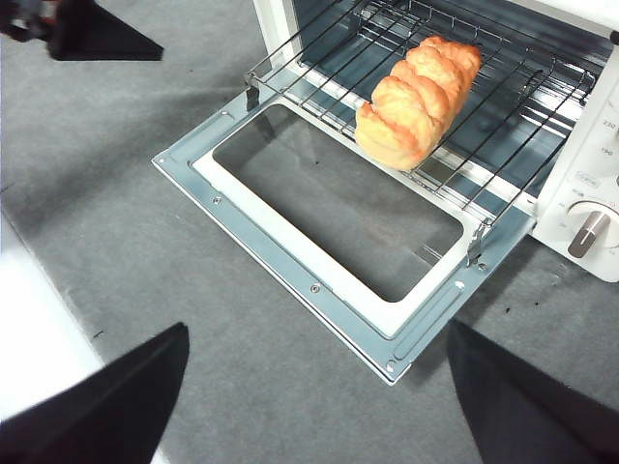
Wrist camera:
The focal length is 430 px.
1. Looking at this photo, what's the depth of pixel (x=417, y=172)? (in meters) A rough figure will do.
That's 0.37 m.
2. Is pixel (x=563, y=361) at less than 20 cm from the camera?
No
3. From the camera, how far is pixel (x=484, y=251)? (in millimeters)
I'd say 320 mm.
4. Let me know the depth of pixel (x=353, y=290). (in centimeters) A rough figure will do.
That's 32 cm.
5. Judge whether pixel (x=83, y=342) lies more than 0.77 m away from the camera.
No
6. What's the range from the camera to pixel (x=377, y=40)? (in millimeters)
It's roughly 463 mm from the lens.
